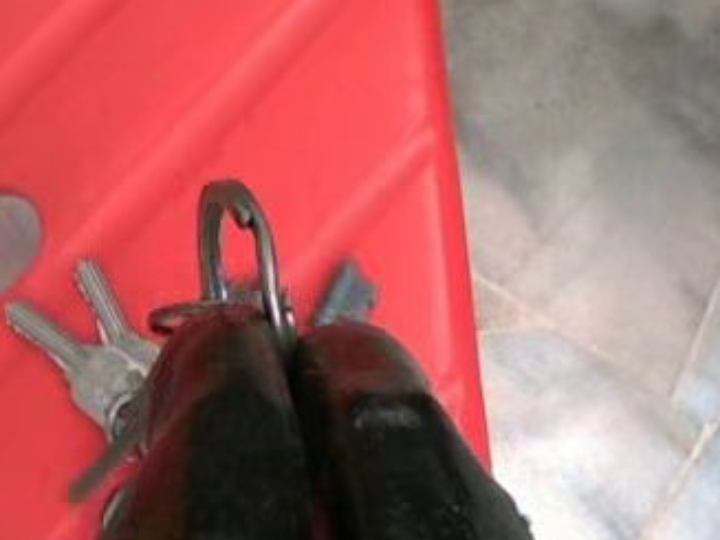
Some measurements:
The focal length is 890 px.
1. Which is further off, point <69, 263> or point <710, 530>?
point <710, 530>
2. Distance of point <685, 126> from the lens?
~30.4 inches
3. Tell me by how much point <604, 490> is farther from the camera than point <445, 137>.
~17.3 inches
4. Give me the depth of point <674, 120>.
~30.4 inches
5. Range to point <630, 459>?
~27.6 inches
